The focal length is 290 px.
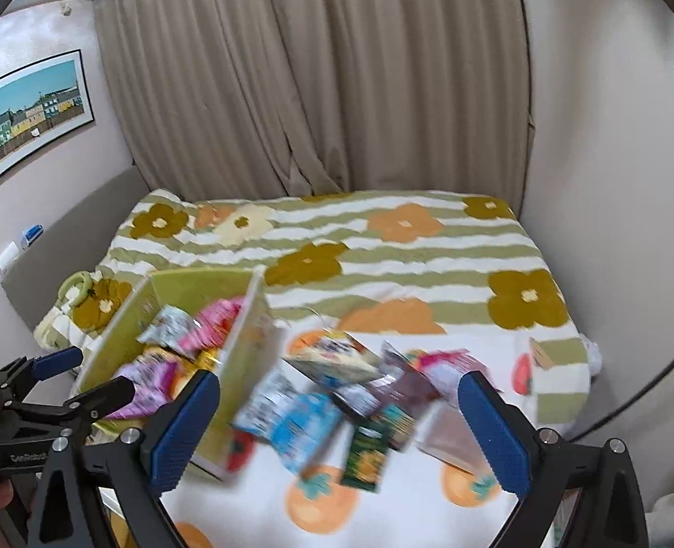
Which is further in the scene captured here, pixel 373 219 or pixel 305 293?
pixel 373 219

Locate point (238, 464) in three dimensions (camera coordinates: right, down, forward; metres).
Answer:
(-0.142, 0.269, 0.329)

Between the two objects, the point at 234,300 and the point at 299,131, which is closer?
the point at 234,300

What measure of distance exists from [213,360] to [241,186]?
1.413 meters

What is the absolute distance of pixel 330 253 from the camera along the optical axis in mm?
1054

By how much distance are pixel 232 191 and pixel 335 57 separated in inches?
38.58

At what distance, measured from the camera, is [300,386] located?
432 mm

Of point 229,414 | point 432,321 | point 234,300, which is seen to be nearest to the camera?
point 229,414

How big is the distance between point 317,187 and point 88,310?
1255mm

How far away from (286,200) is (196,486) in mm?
1335

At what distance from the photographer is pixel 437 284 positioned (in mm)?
856

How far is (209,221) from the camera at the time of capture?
4.522 ft

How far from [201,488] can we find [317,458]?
180 millimetres

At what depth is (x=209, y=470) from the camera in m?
0.284

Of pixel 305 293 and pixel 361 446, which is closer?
pixel 361 446

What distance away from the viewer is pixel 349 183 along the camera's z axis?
1564mm

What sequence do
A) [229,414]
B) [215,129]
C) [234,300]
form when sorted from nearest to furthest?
1. [229,414]
2. [234,300]
3. [215,129]

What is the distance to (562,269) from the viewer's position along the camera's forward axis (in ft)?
3.141

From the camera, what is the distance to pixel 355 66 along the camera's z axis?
45.15 inches

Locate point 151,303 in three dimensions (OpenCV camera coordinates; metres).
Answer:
(-0.384, 0.056, 0.507)

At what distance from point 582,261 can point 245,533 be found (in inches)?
50.07

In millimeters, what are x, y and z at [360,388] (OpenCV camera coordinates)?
(31, 147, 351)

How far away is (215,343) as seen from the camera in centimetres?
42.5
